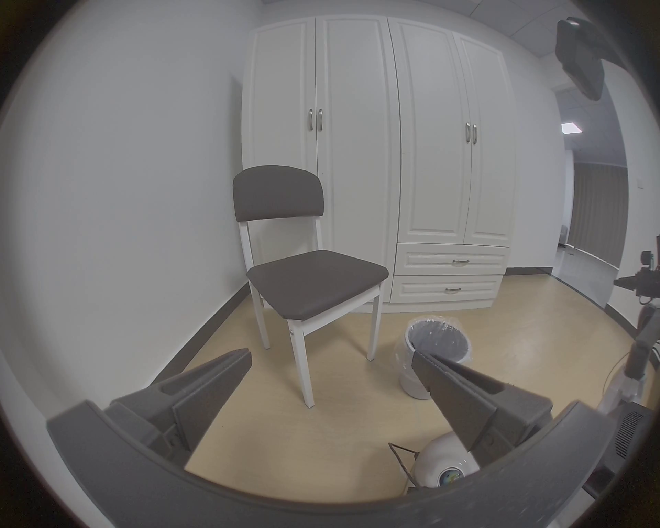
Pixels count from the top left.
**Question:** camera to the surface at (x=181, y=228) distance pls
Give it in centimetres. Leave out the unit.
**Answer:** 66.6

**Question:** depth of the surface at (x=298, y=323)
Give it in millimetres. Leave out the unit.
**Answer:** 393

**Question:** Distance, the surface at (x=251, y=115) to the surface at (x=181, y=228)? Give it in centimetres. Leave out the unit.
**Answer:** 66.3

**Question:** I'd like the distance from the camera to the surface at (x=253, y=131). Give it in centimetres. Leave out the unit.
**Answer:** 73.4

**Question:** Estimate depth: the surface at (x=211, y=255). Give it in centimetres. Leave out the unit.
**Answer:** 88.9

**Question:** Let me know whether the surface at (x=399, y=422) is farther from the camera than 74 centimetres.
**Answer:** no

